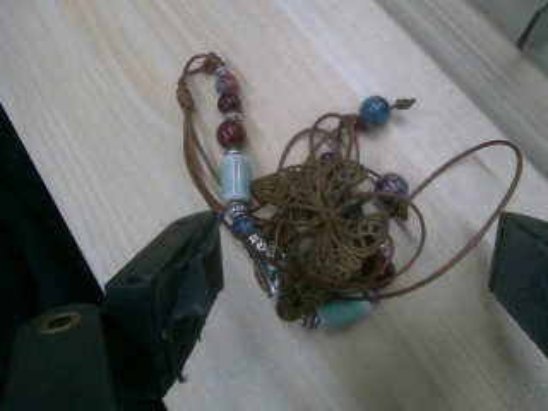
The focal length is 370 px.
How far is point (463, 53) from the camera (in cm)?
12.1
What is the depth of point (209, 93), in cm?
13.3
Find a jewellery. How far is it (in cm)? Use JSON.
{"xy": [305, 221], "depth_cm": 11.0}
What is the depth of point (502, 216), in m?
0.086
